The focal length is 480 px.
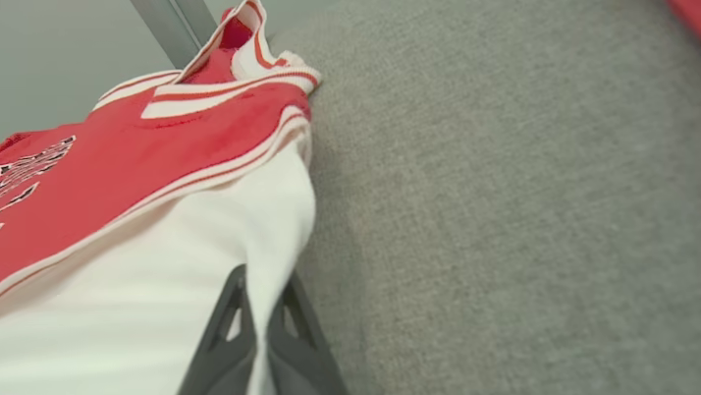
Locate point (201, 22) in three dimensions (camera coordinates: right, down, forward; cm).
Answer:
(-18.1, -21.5, 58.4)

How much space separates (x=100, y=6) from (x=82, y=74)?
0.09 m

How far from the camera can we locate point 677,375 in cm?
9.2

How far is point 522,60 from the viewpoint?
167 millimetres

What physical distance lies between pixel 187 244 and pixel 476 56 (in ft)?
0.37

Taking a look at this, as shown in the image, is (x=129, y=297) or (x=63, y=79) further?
(x=63, y=79)

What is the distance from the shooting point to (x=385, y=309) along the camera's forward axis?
0.381 feet

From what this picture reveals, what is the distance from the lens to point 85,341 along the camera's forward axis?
0.377 feet

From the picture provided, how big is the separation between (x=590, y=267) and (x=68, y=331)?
126 millimetres

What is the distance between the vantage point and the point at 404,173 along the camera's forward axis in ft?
0.48

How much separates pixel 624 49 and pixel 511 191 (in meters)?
0.06

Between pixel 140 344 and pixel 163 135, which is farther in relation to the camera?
pixel 163 135

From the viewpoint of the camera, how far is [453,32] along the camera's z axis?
0.19 meters

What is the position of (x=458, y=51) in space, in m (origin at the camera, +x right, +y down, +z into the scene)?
(0.035, -0.050, 0.183)

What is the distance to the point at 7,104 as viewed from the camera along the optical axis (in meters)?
0.58

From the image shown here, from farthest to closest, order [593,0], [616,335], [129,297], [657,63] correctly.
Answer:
[593,0], [657,63], [129,297], [616,335]

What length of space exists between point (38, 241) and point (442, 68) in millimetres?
154

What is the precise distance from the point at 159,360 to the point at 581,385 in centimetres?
8.7

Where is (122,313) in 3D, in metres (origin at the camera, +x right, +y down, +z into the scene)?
(-0.060, 0.031, 0.118)

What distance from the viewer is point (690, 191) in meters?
0.12

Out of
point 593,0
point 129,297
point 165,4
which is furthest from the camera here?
point 165,4

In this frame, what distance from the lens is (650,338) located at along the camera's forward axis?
0.10 meters

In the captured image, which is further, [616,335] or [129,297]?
[129,297]
